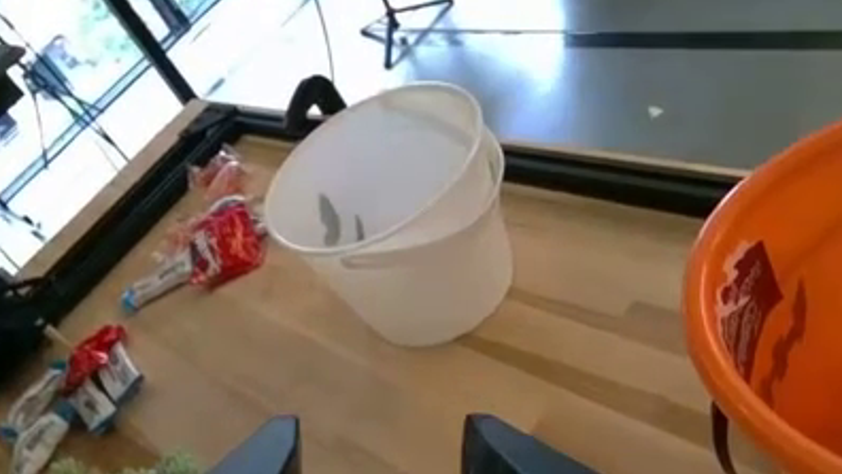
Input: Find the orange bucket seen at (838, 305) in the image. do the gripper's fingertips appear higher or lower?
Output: lower
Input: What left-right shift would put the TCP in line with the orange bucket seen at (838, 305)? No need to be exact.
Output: 21 centimeters to the right
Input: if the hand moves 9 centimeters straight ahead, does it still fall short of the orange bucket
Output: yep
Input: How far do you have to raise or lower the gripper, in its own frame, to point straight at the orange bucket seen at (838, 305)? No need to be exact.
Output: 4 centimeters down
